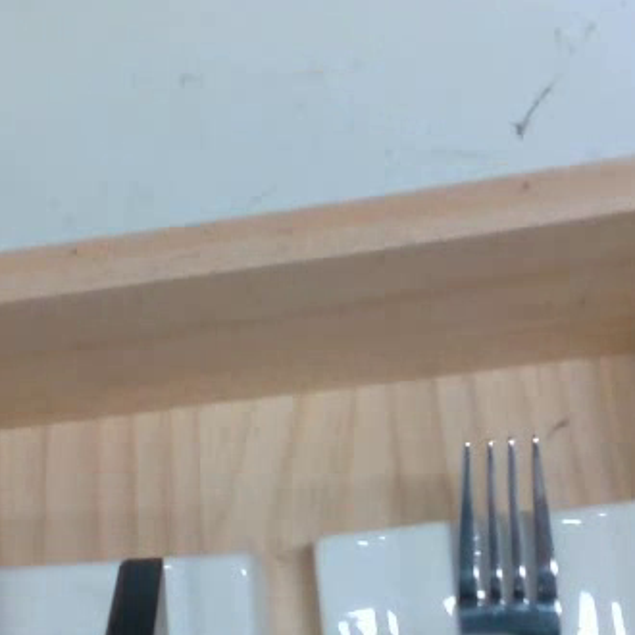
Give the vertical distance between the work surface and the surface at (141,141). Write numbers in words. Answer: zero centimetres
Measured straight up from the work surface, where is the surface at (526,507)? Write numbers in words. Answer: six centimetres
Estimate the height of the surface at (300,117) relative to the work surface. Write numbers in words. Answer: zero centimetres
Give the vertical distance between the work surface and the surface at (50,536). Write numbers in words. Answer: five centimetres
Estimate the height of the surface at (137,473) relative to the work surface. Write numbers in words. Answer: five centimetres
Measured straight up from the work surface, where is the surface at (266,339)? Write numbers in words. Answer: nine centimetres
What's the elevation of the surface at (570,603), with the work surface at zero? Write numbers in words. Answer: six centimetres
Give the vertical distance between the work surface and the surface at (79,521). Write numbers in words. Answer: five centimetres
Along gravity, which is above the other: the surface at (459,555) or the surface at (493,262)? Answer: the surface at (493,262)
